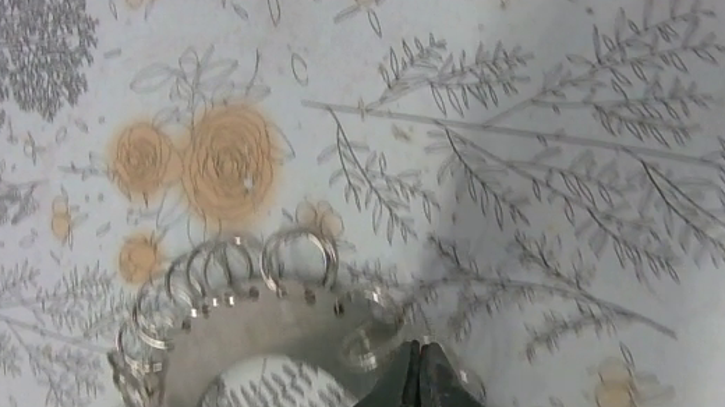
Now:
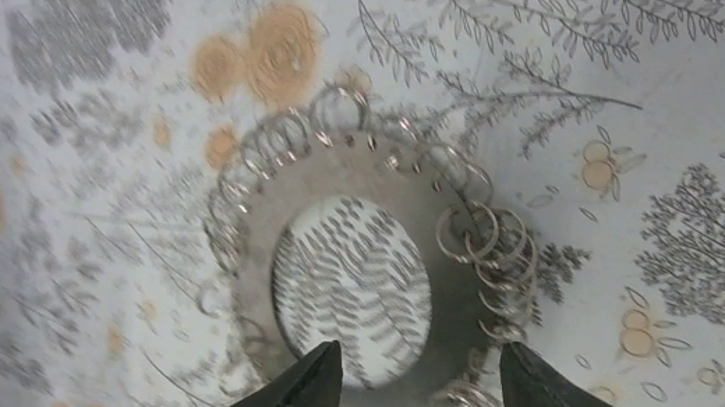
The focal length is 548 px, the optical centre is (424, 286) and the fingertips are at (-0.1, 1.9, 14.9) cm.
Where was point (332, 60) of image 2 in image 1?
[296, 188]
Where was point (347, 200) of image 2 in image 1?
[299, 360]
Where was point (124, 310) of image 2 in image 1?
out of view
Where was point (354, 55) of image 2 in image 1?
[325, 188]
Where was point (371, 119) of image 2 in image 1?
[339, 271]
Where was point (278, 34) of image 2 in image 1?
[228, 139]
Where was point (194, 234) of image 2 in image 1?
[93, 354]
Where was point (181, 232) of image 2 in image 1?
[77, 347]
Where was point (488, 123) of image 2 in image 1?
[487, 310]
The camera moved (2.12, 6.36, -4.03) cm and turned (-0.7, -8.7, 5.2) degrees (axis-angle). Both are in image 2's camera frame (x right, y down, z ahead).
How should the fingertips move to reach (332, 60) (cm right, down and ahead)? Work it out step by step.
In image 1: (296, 188)
Lens distortion: small
Without the rotation = (296, 188) rotated by (0.7, 8.7, -5.2) degrees = (373, 192)
Disparity in y = 192 - 60 = 132 px
Pixels from centre = 192 - 286 = -94 px
Depth = (focal length * move down - pixels from centre * move ahead) / disparity = (548 * 6.36 - (-94) * (-4.03)) / 132 = (3485.28 - 378.82) / 132 = 3106.46 / 132 = 23.5 cm
Right of the camera = (x - centre x) * depth / focal length = (332 - 424) * 23.5 / 548 = -3.9 cm
Down from the camera = (y - centre y) * depth / focal length = (60 - 286) * 23.5 / 548 = -9.7 cm
From the fingertips = (right, down, depth) - fingertips = (-3.9, -9.7, 23.5) - (-0.1, 1.9, 14.9) = (-3.8, -11.6, 8.6) cm
If I closed now, would that point be between the fingertips? no
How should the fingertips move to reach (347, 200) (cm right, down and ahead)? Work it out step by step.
In image 1: (299, 360)
Lens distortion: small
Without the rotation = (299, 360) rotated by (0.7, 8.7, -5.2) degrees = (391, 359)
Disparity in y = 359 - 200 = 159 px
Pixels from centre = 359 - 286 = 73 px
Depth = (focal length * move down - pixels from centre * move ahead) / disparity = (548 * 6.36 - 73 * (-4.03)) / 159 = (3485.28 - (-294.19)) / 159 = 3779.47 / 159 = 23.8 cm
Right of the camera = (x - centre x) * depth / focal length = (347 - 424) * 23.8 / 548 = -3.3 cm
Down from the camera = (y - centre y) * depth / focal length = (200 - 286) * 23.8 / 548 = -3.7 cm
From the fingertips = (right, down, depth) - fingertips = (-3.3, -3.7, 23.8) - (-0.1, 1.9, 14.9) = (-3.2, -5.6, 8.9) cm
If I closed now, would that point be between the fingertips? no
